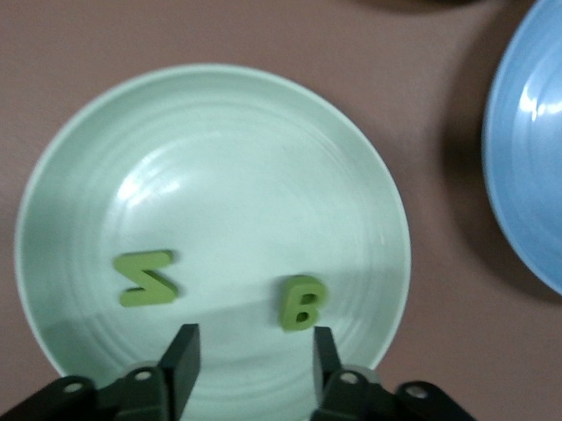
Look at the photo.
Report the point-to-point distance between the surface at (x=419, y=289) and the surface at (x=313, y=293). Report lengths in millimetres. 67 millimeters.
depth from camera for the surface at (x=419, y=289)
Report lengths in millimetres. 218 millimeters.
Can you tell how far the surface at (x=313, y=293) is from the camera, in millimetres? 200 millimeters.
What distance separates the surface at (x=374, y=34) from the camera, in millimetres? 199 millimeters.
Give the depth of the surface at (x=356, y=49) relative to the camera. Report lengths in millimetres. 199 millimeters.
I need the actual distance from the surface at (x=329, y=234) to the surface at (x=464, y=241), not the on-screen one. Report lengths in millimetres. 81 millimeters.
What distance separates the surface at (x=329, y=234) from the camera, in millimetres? 207 millimeters.
